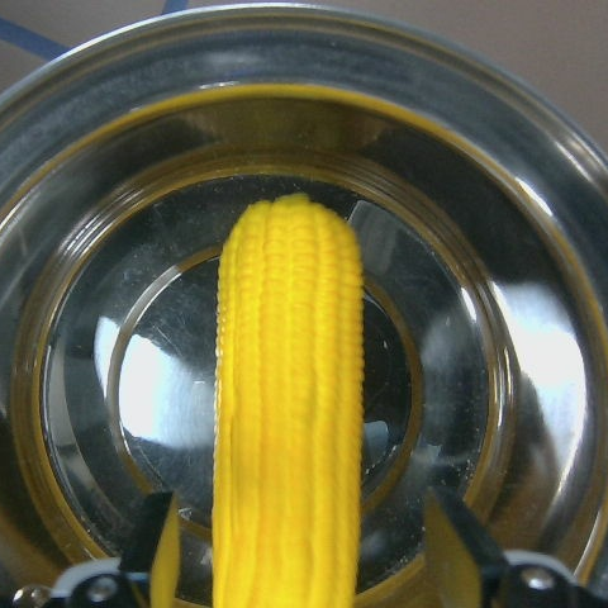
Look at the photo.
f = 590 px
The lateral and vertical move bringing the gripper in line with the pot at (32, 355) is 4 inches left and 1 inch up.
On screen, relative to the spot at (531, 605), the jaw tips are higher.
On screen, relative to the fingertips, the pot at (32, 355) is higher.
